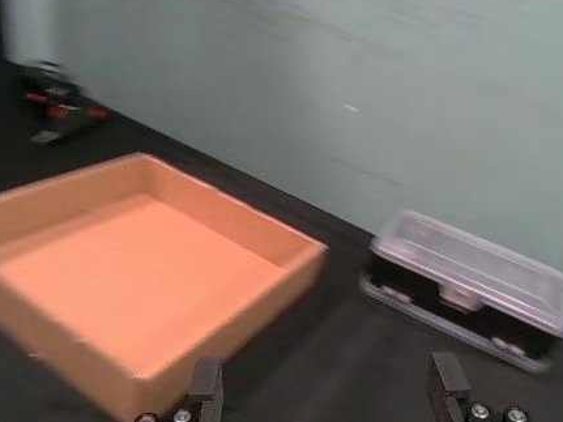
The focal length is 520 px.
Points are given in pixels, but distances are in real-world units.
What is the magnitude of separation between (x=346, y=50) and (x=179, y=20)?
0.334m

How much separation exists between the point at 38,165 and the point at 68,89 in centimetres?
12.9

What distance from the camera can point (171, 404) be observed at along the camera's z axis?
29.8 centimetres

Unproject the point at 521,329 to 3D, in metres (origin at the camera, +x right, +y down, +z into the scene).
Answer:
(0.183, 0.090, 0.390)

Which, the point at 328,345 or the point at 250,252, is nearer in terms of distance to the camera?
the point at 328,345

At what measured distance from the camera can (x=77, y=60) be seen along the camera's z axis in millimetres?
1092

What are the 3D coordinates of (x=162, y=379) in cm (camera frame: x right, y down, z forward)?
(-6.2, 8.8, 27.3)

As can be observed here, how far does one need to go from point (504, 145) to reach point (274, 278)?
46.8cm

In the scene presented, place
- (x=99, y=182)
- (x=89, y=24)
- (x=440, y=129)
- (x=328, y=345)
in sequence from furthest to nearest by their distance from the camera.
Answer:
(x=89, y=24) > (x=440, y=129) > (x=99, y=182) > (x=328, y=345)

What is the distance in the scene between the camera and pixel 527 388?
382 millimetres

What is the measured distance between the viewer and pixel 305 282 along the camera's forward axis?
1.383ft

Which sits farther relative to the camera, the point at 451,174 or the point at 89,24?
the point at 89,24

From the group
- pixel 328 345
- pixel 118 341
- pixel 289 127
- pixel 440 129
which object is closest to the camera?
pixel 118 341

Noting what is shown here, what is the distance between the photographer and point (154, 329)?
34.7 centimetres

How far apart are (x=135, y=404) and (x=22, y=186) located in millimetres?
283

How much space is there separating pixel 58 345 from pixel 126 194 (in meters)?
0.222

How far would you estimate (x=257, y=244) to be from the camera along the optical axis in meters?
0.450

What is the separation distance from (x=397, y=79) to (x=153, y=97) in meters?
0.499

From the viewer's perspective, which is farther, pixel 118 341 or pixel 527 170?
pixel 527 170

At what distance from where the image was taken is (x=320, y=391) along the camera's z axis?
33.5cm

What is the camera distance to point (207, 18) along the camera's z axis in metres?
0.881

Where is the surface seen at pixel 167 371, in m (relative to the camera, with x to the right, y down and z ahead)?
(-0.059, 0.084, 0.273)

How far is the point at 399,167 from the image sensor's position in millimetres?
779
